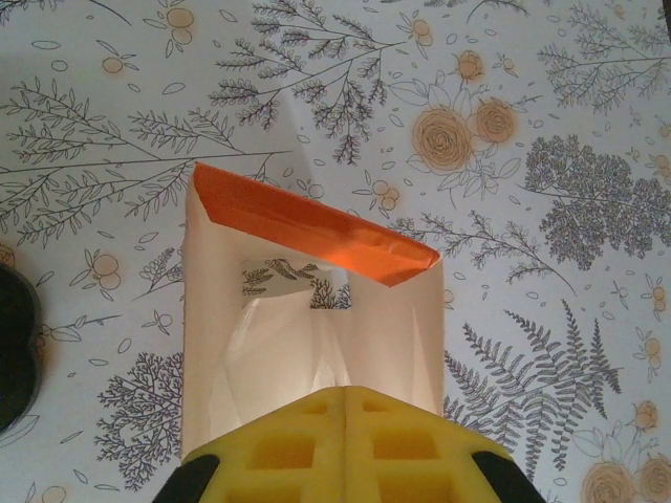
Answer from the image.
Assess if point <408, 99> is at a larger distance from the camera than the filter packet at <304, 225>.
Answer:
yes
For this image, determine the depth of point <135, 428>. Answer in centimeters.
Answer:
18.1 cm
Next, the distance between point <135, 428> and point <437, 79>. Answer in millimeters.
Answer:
248 mm
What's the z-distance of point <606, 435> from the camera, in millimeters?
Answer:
251 mm
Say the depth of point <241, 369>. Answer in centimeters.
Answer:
19.7 cm
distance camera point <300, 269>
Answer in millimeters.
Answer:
210 mm
